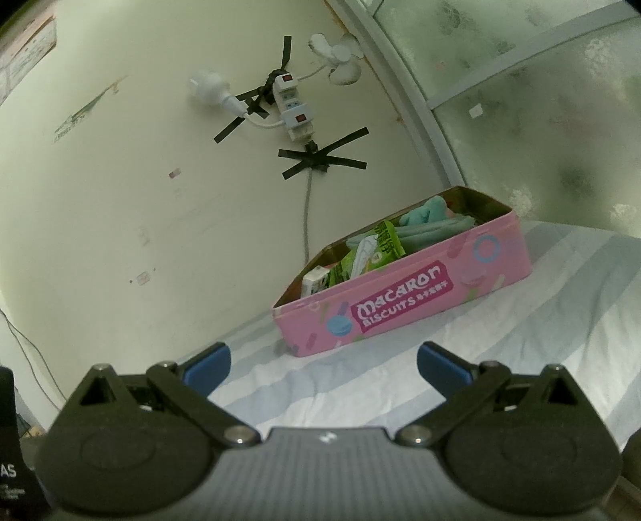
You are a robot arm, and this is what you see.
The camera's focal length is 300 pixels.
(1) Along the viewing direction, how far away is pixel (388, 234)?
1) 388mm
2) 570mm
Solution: 1
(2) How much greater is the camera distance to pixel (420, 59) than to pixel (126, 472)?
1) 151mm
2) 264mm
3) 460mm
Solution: 3
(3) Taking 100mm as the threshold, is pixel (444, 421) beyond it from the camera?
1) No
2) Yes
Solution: 1
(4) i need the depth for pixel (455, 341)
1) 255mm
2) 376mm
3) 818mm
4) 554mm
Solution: 1
